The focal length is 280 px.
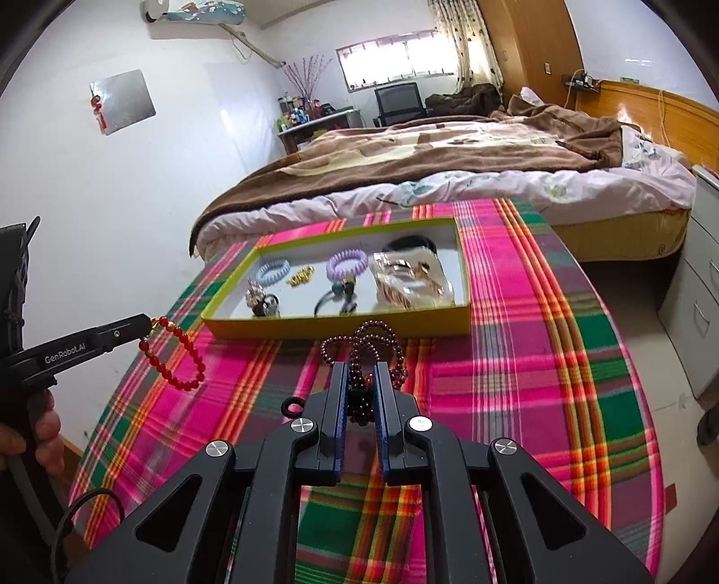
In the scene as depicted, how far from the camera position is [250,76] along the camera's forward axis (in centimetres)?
178.6

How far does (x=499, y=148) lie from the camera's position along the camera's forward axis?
30.87 inches

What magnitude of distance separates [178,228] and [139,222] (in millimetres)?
284

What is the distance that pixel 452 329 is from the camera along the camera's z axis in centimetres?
20.6

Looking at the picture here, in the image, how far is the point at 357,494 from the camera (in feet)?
0.457

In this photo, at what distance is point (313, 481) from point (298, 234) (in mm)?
438

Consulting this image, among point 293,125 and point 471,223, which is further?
point 293,125

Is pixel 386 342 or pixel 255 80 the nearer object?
pixel 386 342

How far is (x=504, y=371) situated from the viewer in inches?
6.88

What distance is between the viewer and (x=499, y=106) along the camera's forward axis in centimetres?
176.8

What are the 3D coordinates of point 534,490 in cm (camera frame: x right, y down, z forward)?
(4.6, 5.0, 4.8)

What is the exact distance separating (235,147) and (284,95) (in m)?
1.163

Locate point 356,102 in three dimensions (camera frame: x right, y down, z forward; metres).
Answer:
(-0.010, -2.035, 2.296)

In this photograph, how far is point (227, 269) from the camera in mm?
443

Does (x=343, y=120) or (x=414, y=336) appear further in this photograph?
(x=343, y=120)

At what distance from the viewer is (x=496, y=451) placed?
6.3 centimetres

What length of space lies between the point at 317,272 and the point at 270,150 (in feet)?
7.964
